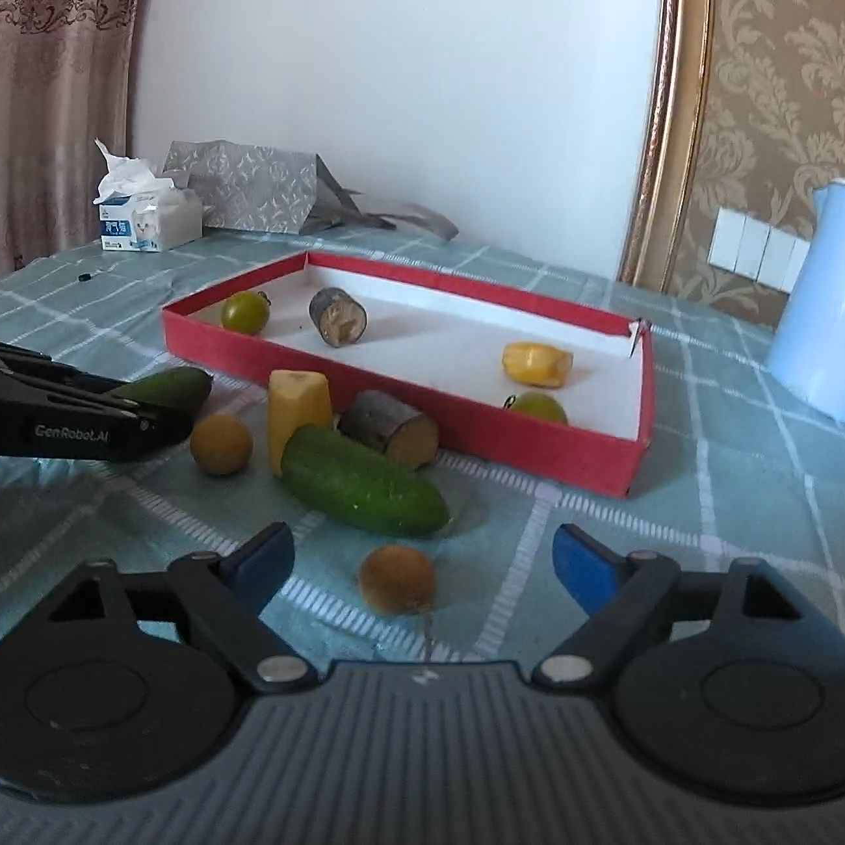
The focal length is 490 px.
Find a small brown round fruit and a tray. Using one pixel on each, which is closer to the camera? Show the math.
Small brown round fruit: pixel (397, 576), depth ≈ 15.9 cm
Tray: pixel (437, 335), depth ≈ 37.1 cm
Compare the depths: 15.9 < 37.1
Closer to the camera: small brown round fruit
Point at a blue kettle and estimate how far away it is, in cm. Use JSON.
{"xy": [837, 347], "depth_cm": 34.0}
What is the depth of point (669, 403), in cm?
33.2
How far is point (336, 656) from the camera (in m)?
0.148
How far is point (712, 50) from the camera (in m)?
0.460
